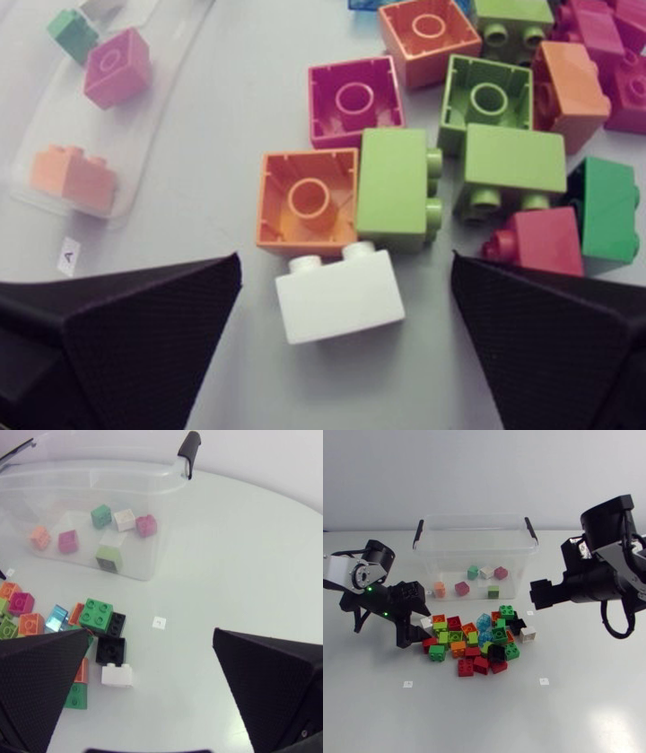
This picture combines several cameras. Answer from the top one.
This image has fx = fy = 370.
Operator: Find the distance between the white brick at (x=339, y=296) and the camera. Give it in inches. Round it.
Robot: Approx. 4 in
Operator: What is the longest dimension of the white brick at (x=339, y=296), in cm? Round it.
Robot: Approx. 3 cm
